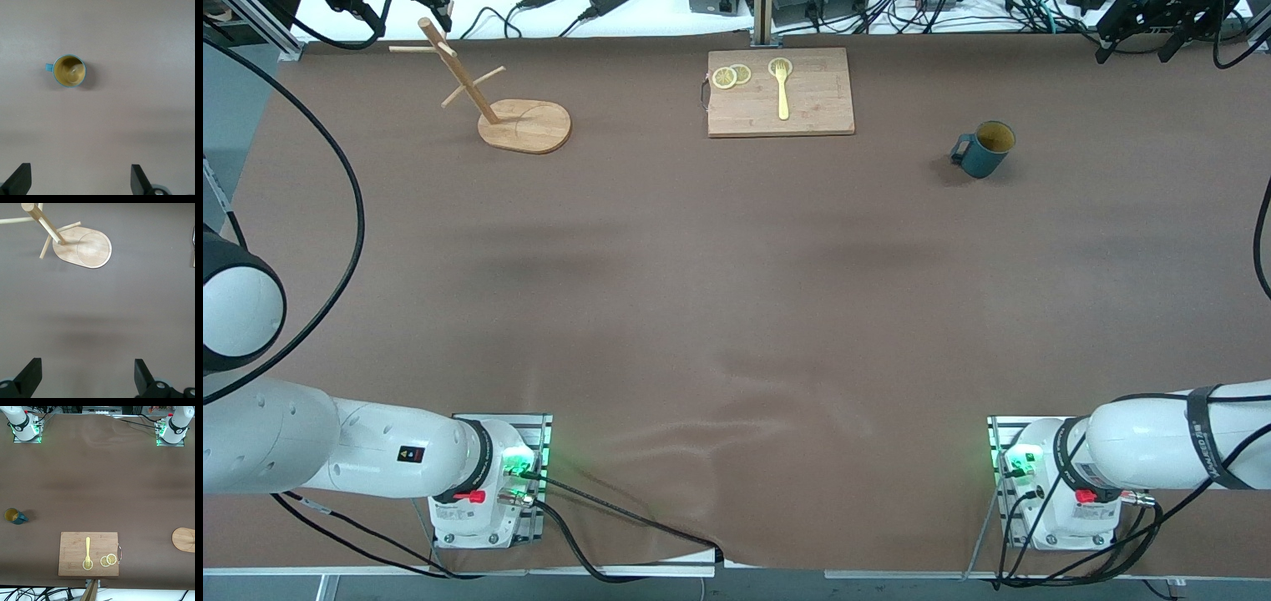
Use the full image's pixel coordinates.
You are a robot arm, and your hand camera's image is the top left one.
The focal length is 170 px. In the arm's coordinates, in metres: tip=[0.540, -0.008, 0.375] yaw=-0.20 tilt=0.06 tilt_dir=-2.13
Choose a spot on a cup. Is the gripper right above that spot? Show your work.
Cup: pixel (69, 70)
Where the gripper would land: (91, 104)
Offset right in the image ≈ -0.066 m
Offset up in the image ≈ 0.104 m
Image right, in the arm's axes = (cos(yaw), sin(yaw)) = (cos(-0.20), sin(-0.20)) = (0.980, -0.199)
Image up, in the arm's axes = (-sin(yaw), cos(yaw)) = (0.199, 0.980)
Move = offset right × image right + offset up × image up = -0.066 × (0.980, -0.199) + 0.104 × (0.199, 0.980) = (-0.044, 0.115) m
New position = tip + move = (0.540, -0.008) + (-0.044, 0.115) = (0.496, 0.107) m
Length of the move = √((-0.044)² + 0.115²) = 0.123 m
Lined up (within 0.02 m)? 0.123 ≥ 0.02, so no
